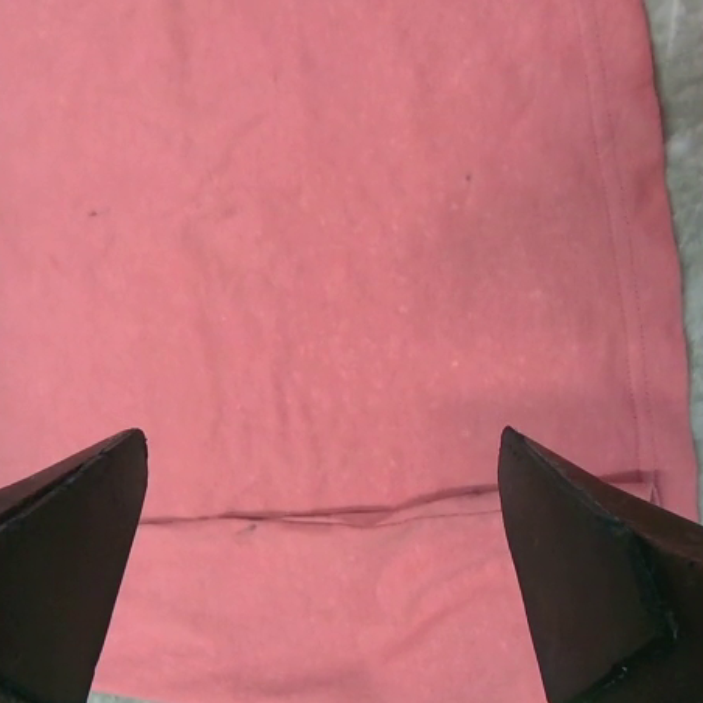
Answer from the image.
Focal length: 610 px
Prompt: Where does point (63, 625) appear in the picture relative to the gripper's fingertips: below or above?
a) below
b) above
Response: a)

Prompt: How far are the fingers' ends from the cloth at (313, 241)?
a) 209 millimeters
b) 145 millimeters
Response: b)

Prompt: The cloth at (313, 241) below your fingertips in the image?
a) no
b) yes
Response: a)

